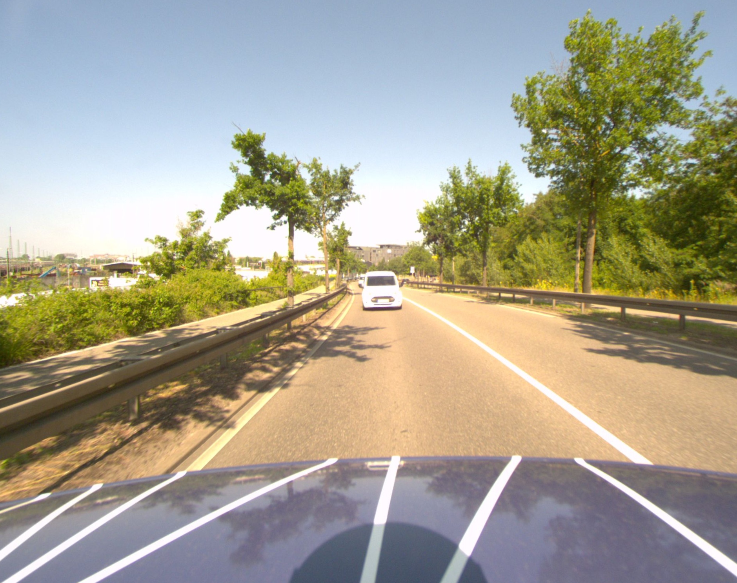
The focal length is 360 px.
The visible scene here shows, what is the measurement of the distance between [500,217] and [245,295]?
50.2 feet

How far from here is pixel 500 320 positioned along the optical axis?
1224cm

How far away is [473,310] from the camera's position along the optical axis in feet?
51.9

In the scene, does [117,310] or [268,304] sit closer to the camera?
[117,310]

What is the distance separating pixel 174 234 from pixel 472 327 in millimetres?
15346

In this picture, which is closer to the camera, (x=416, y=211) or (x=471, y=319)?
(x=471, y=319)

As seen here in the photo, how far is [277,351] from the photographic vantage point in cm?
769

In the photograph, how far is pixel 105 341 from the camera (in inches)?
336

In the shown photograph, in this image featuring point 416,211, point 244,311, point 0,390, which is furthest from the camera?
point 416,211

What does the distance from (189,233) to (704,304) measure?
24.1 metres

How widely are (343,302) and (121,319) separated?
41.5ft

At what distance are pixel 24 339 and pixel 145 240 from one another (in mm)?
12344

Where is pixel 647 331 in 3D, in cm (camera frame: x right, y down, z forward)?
(726, 103, 873)

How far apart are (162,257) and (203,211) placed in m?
3.04

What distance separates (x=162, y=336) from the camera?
1007 cm

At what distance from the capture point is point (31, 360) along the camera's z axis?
6.85 metres

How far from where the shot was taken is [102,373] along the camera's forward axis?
641 centimetres

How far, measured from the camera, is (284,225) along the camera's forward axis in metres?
12.7

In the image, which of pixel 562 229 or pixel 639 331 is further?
pixel 562 229

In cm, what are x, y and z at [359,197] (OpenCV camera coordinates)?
(-50, -655, 2478)

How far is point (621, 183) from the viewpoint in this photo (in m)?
11.0

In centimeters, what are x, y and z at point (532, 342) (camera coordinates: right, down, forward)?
(392, 122, 823)

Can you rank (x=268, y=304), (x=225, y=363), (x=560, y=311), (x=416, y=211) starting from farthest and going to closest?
(x=416, y=211) → (x=268, y=304) → (x=560, y=311) → (x=225, y=363)
